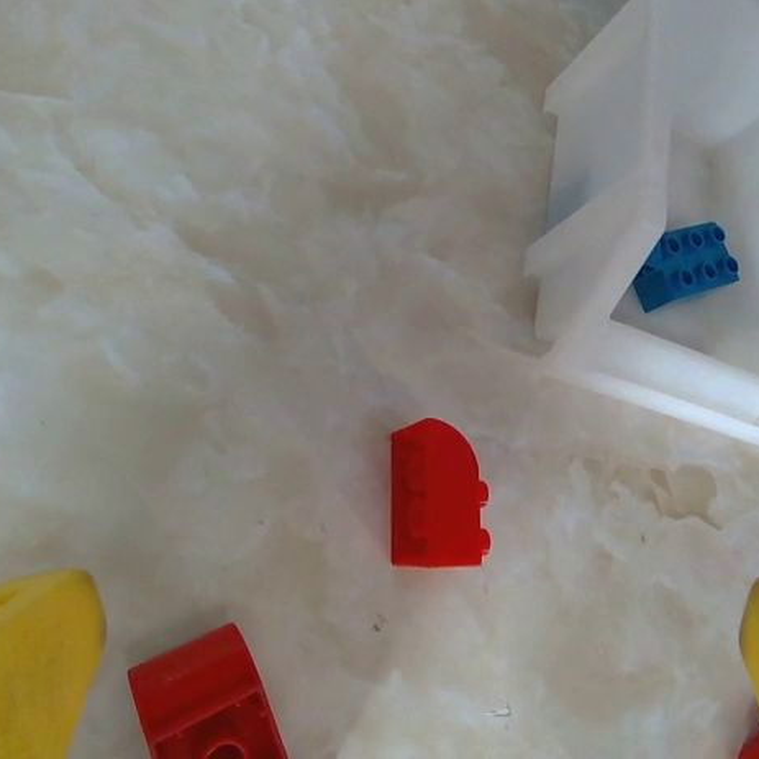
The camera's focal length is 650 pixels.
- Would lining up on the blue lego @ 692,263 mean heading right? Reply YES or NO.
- YES.
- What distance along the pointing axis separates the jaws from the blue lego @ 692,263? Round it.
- 22 centimeters.
